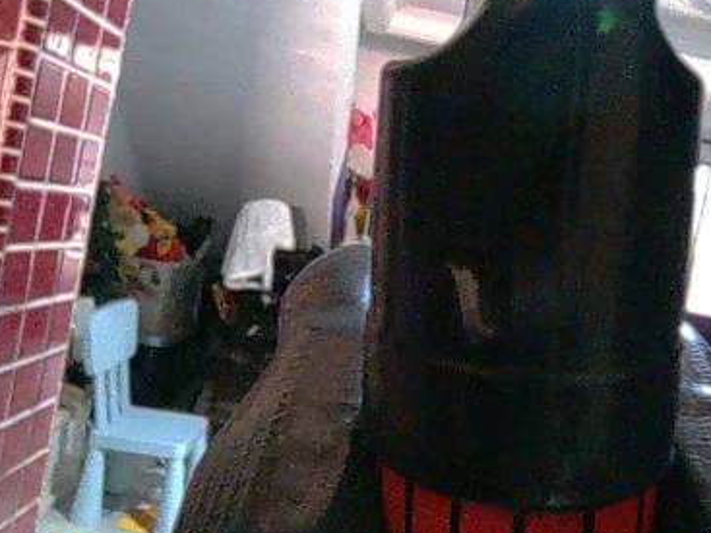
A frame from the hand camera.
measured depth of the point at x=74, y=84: 65.7 cm.
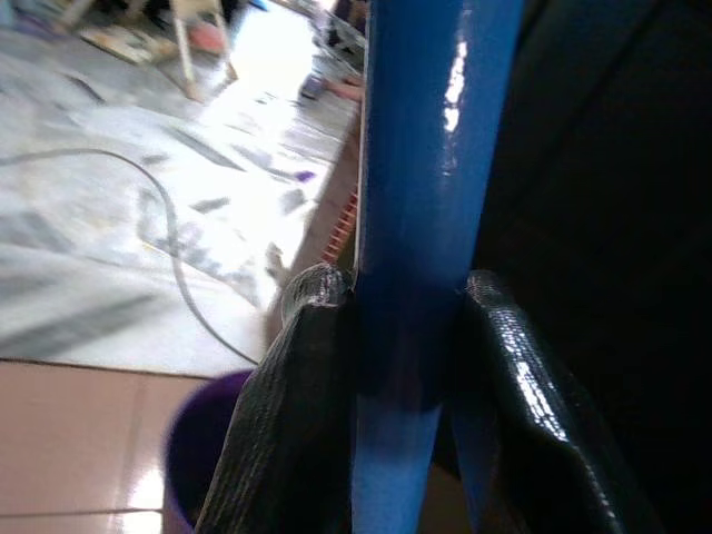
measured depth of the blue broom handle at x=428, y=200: 7.0 cm.
